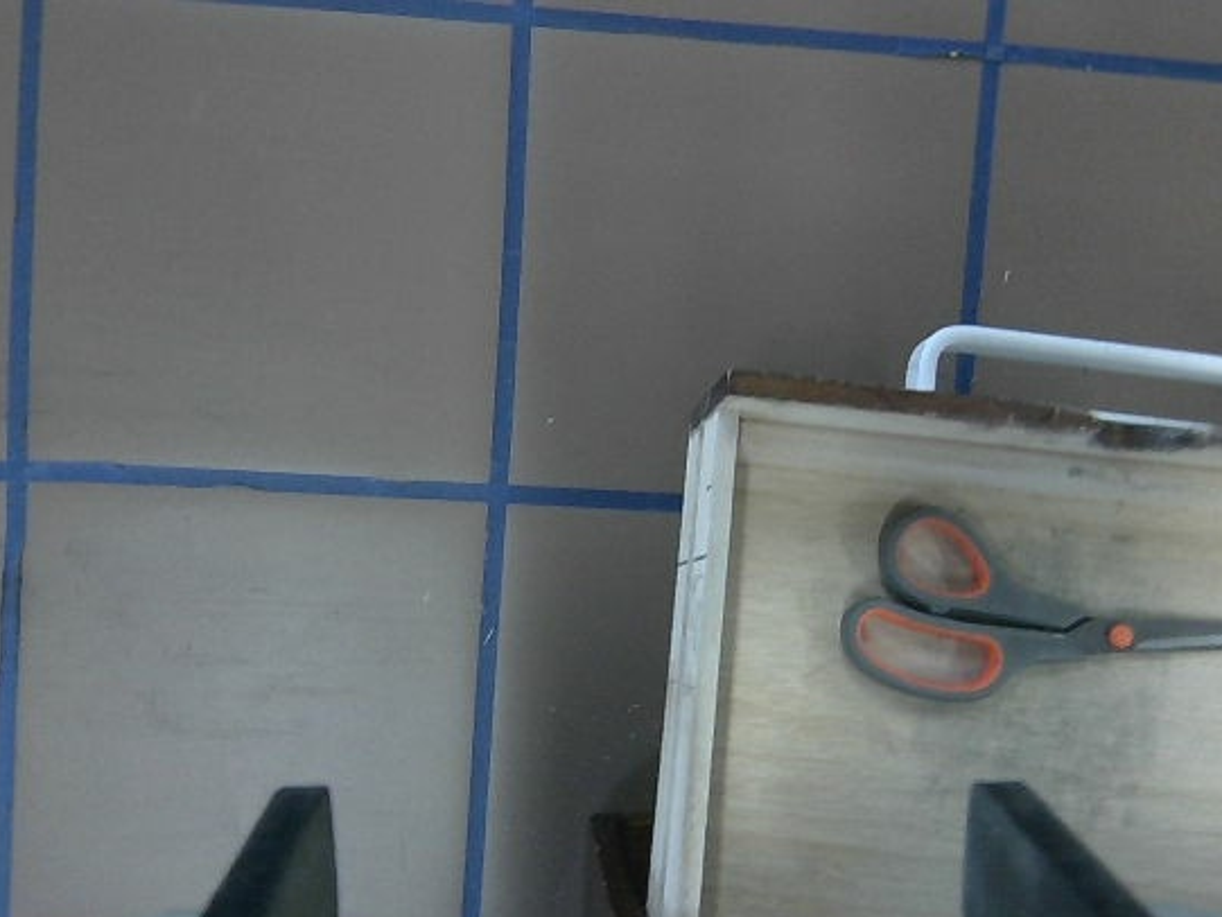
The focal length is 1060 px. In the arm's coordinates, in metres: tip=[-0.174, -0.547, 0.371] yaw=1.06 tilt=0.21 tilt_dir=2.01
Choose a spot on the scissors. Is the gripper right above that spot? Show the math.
Scissors: pixel (965, 626)
Spot straight below the gripper: (521, 591)
Error right in the picture ~ 0.177 m
Error up in the picture ~ -0.009 m
Picture right, in the arm's axes = (cos(yaw), sin(yaw)) = (cos(1.06), sin(1.06)) = (0.489, 0.872)
Picture up, in the arm's axes = (-sin(yaw), cos(yaw)) = (-0.872, 0.489)
Move = error right * picture right + error up * picture up = 0.177 * (0.489, 0.872) + (-0.009) * (-0.872, 0.489) = (0.094, 0.150) m
Goal = tip + move = (-0.174, -0.547) + (0.094, 0.150) = (-0.080, -0.397) m
Distance to move = sqrt(0.094**2 + 0.150**2) = 0.177 m
Lined up (within 0.02 m)? 0.177 >= 0.02, so no
